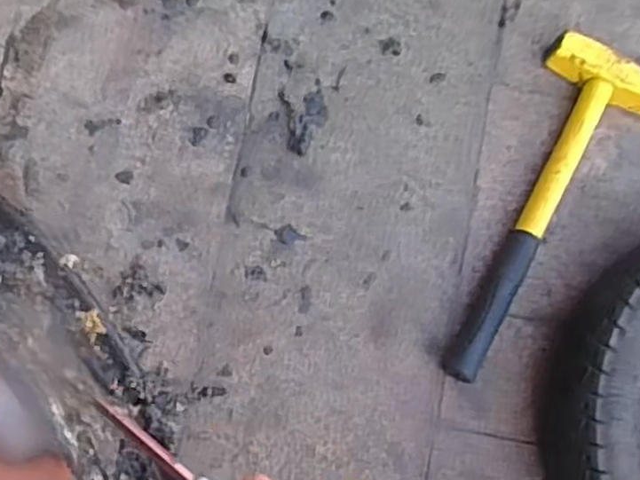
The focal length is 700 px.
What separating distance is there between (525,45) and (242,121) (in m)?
0.26

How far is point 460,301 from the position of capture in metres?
0.59

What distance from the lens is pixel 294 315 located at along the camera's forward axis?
566 millimetres

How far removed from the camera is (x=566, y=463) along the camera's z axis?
52.8cm

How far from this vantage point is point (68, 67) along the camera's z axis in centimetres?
57.5

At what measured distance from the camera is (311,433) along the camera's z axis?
543 mm

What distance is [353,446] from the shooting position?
54.5cm

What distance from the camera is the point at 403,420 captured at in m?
0.56

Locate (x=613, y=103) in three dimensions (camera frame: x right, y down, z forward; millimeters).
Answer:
(241, -108, 638)

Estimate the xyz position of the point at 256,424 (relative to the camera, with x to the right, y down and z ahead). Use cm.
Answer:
(-5.1, 14.8, 53.8)

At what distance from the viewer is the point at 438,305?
1.934 feet

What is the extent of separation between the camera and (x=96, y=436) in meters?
0.30

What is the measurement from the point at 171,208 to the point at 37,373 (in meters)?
0.29

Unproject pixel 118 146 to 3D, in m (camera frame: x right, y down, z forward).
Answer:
(-0.164, -0.072, 0.566)

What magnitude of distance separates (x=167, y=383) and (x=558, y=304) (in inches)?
13.00

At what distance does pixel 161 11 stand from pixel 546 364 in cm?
43.0
